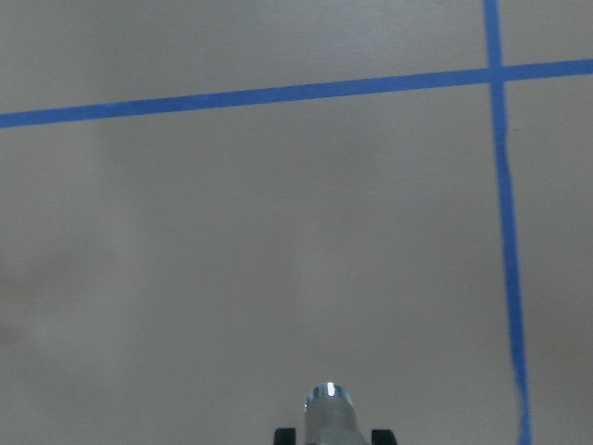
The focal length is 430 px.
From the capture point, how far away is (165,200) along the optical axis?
30.0cm

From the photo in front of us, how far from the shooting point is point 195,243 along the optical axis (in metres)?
0.301

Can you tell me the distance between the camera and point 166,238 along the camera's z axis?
0.989ft

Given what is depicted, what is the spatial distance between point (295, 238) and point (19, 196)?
0.651ft

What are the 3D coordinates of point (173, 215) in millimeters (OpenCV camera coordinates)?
(-87, -4, 301)

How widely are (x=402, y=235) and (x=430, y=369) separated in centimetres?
9.7

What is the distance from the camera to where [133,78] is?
0.297 m

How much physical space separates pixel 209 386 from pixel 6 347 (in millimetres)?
151

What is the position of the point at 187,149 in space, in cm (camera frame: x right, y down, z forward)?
(-7.6, -5.0, 29.8)

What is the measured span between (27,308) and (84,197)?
0.091 metres

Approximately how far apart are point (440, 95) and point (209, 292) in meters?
0.210

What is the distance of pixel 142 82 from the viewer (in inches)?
11.69

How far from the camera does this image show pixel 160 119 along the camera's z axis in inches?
11.73

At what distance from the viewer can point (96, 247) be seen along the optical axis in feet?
0.995

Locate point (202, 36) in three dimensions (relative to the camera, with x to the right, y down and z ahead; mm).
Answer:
(-65, -127, 294)

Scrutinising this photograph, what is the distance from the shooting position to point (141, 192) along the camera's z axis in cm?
30.1

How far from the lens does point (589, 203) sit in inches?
11.46

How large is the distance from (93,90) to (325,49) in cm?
16.4
